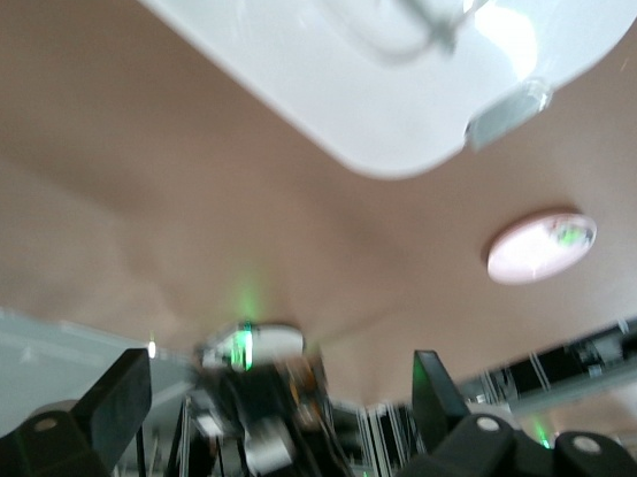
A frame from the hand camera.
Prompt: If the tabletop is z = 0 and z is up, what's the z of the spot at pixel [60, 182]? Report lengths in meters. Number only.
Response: 0.000

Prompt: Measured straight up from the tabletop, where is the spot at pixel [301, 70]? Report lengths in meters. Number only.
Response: 0.154

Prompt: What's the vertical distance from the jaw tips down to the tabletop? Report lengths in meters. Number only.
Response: 0.346

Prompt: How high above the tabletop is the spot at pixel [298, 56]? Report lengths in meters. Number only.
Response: 0.154

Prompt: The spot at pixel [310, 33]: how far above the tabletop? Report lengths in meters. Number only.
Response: 0.154

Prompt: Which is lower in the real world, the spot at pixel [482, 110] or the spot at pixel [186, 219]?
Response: spot at pixel [186, 219]

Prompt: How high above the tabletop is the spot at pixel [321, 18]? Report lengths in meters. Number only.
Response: 0.154

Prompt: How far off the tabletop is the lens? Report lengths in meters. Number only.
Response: 0.407

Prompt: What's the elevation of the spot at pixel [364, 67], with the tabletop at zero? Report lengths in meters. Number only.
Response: 0.155

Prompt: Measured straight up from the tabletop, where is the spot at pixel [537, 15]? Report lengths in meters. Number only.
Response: 0.156

